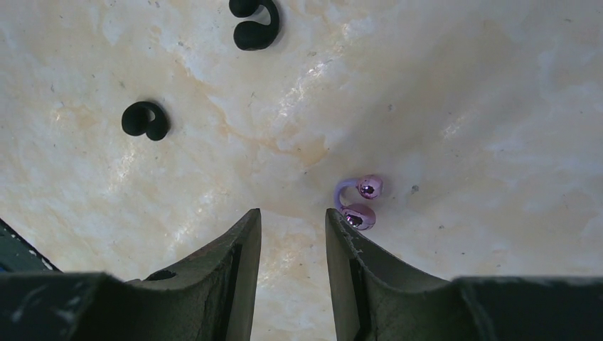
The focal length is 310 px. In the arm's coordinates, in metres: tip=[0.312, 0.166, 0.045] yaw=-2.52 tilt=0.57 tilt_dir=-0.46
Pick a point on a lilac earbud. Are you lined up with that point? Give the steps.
Lilac earbud: at (358, 214)
Spot straight below the gripper: (309, 189)
Error right in the image: about 0.029 m
Error up in the image: about -0.007 m
Image right, in the arm's axes = (cos(yaw), sin(yaw)) = (cos(-2.52), sin(-2.52)) = (-0.813, -0.582)
Image up, in the arm's axes = (-sin(yaw), cos(yaw)) = (0.582, -0.813)
Move = error right * image right + error up * image up = 0.029 * (-0.813, -0.582) + (-0.007) * (0.582, -0.813) = (-0.028, -0.011) m
Target = tip + move = (0.312, 0.166) + (-0.028, -0.011) = (0.284, 0.155) m
Length of the move = sqrt((-0.028)^2 + (-0.011)^2) = 0.030 m
Lined up (within 0.02 m)? 0.030 >= 0.02, so no
